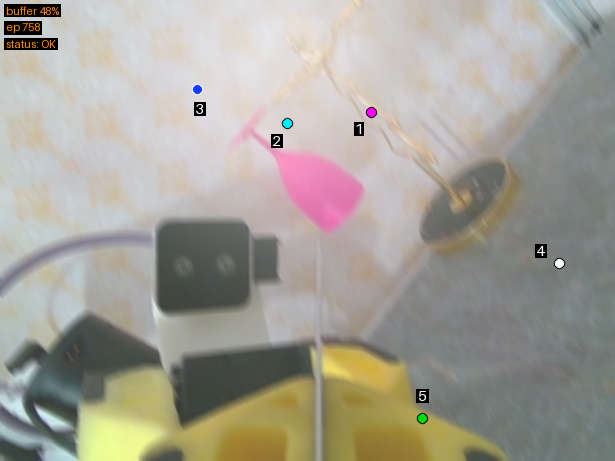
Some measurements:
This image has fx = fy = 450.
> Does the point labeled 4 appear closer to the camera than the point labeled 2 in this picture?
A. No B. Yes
B
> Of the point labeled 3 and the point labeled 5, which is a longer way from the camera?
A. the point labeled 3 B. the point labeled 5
A
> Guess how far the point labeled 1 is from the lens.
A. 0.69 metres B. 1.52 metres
A
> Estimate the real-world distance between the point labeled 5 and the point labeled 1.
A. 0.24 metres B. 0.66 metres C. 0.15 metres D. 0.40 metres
B
